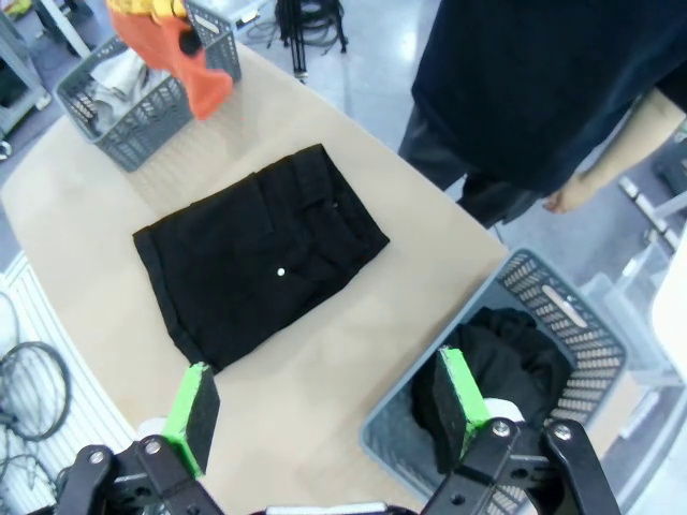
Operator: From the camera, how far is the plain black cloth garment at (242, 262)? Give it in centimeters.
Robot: The plain black cloth garment at (242, 262) sits about 52.5 centimeters away.
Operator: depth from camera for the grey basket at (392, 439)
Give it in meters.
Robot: Its depth is about 0.491 meters.
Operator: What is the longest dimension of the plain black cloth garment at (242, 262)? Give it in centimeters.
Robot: 32.4 centimeters.
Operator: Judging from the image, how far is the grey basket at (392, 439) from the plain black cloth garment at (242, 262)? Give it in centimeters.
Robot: Roughly 31.7 centimeters in a straight line.
